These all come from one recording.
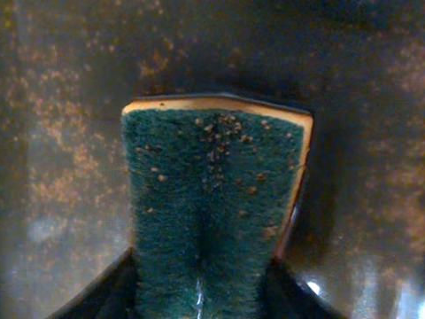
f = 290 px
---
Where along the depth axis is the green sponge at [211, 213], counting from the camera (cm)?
7.6 centimeters
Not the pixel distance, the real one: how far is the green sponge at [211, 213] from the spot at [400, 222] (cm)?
6.6 centimeters
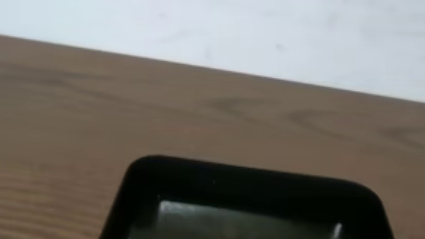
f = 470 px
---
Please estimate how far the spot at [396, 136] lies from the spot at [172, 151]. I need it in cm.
25.3 centimeters
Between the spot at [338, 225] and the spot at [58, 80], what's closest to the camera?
the spot at [338, 225]
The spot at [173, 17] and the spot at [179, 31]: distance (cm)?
1.7 centimeters
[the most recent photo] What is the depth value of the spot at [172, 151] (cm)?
43.6 centimeters
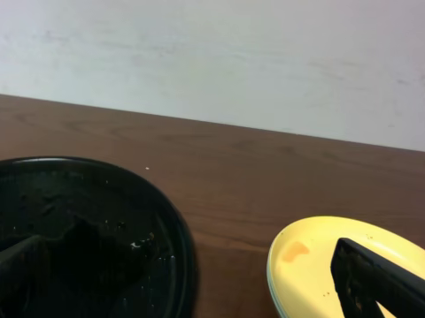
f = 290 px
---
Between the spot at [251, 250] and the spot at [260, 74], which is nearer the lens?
the spot at [251, 250]
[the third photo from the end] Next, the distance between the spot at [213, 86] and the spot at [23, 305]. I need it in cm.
12.5 centimeters
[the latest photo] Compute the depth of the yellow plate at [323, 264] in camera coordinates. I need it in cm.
30.6 centimeters
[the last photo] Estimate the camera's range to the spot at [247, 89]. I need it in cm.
57.6 centimeters
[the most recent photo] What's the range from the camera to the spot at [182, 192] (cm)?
39.6 centimeters
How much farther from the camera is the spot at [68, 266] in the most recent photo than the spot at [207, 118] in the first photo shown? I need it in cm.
19.7 centimeters
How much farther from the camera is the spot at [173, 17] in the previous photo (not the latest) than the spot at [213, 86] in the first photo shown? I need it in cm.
49.1 centimeters
